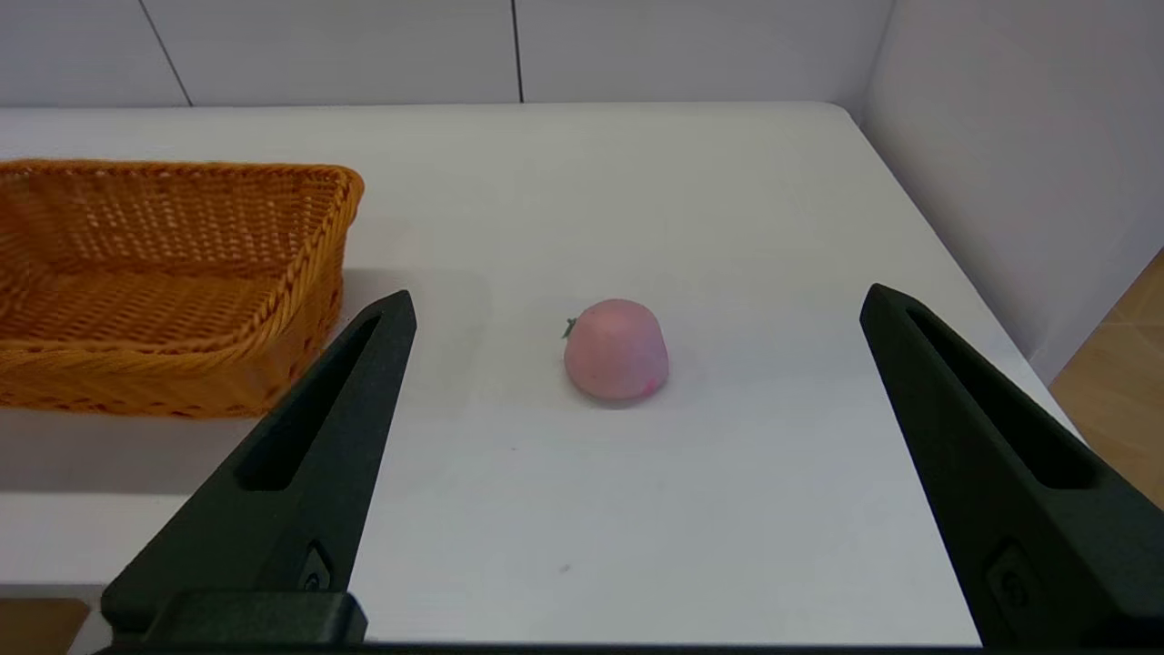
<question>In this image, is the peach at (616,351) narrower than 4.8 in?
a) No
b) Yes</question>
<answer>b</answer>
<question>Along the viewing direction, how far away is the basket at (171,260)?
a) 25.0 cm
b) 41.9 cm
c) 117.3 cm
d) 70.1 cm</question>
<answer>b</answer>
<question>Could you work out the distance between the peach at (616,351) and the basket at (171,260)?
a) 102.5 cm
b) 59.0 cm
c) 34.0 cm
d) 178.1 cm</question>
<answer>c</answer>
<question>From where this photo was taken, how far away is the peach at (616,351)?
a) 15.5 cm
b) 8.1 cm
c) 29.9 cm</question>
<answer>c</answer>
